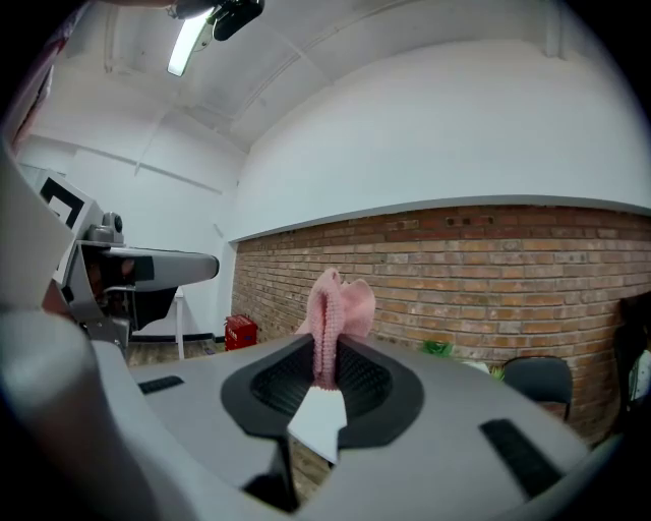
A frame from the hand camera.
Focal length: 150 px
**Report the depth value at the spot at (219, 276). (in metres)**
1.819 metres

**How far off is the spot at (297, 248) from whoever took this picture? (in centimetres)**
119.0 centimetres

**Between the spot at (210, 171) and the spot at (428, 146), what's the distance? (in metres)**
2.561 metres

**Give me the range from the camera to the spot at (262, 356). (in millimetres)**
63 millimetres

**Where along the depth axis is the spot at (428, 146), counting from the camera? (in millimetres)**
548 millimetres

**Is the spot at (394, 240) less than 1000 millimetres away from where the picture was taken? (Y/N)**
Y

